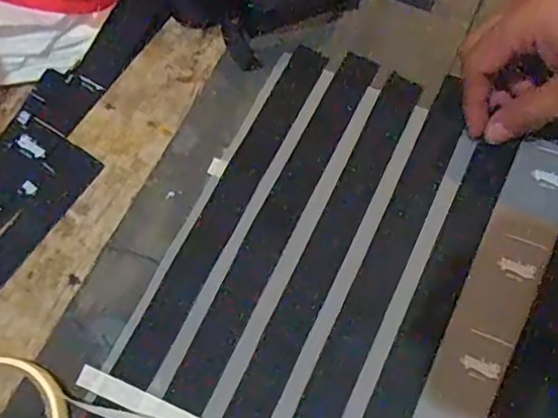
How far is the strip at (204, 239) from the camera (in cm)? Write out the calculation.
Edges: (308, 47), (125, 377)
True span: about 24.2 cm
Apparent span = sqrt((308 - 125)^2 + (377 - 47)^2) = 377 px
Focal length: about 560 px
Distance = focal length * true span / apparent span = 560 * 24.2 / 377 = 35.9 cm
